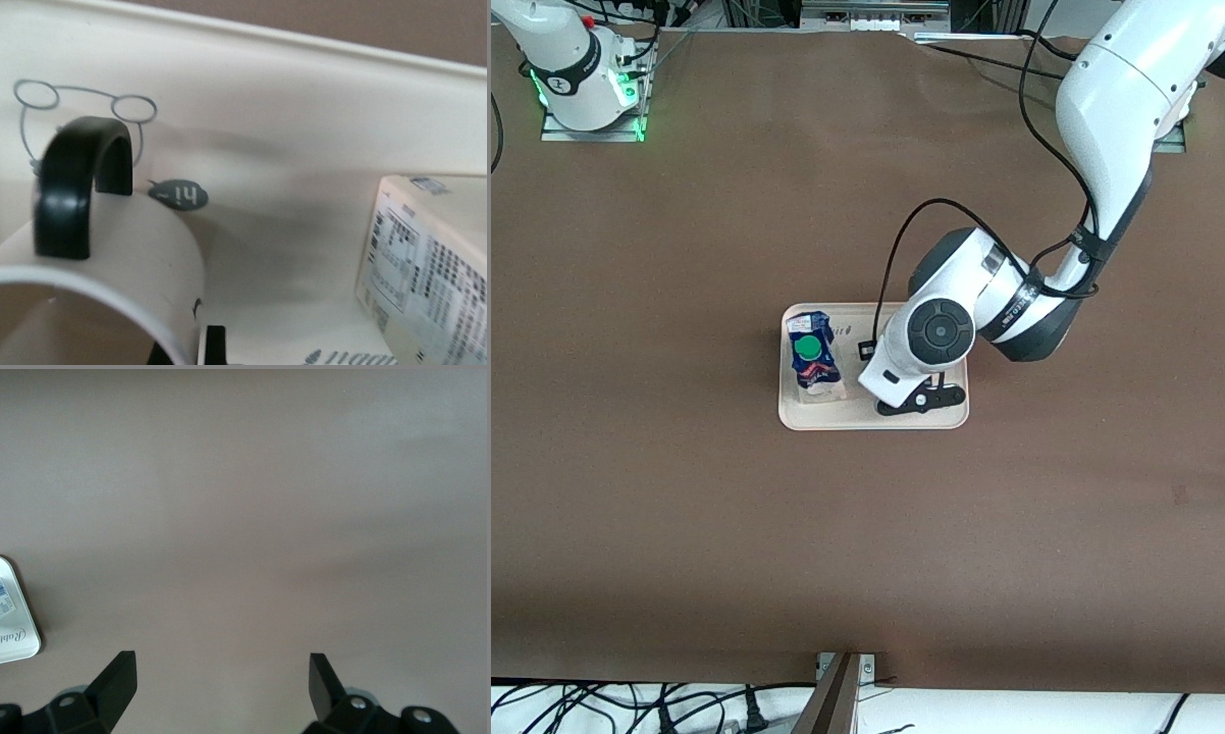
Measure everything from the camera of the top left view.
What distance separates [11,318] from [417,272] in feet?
0.575

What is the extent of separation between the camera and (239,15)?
0.166 metres

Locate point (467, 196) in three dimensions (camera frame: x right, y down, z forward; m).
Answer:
(0.094, 0.006, 0.172)

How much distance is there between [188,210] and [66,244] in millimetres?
94

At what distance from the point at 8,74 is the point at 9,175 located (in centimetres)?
4.6

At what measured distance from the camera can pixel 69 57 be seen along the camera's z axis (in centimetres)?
16.2

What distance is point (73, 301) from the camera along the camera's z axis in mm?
199

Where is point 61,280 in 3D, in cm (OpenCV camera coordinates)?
(-5.1, 2.7, 10.7)

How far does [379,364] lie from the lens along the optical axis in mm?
245

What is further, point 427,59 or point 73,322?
point 73,322

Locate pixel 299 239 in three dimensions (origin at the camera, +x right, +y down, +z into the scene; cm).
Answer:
(2.8, 2.9, 20.6)

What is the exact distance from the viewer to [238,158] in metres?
0.187

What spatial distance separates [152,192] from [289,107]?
0.245 feet

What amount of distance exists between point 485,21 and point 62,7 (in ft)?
0.576

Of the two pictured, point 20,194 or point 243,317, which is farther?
point 243,317

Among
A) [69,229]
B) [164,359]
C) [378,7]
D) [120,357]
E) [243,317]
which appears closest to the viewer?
[69,229]

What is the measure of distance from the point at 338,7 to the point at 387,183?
0.268 ft

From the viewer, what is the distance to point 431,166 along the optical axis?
7.82 inches

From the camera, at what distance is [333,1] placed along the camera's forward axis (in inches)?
6.62

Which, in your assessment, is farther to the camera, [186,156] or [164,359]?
[186,156]

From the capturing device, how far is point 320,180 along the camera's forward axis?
195mm

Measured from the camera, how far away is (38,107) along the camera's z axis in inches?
6.62

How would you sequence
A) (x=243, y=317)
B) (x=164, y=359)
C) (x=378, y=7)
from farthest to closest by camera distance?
(x=243, y=317), (x=378, y=7), (x=164, y=359)
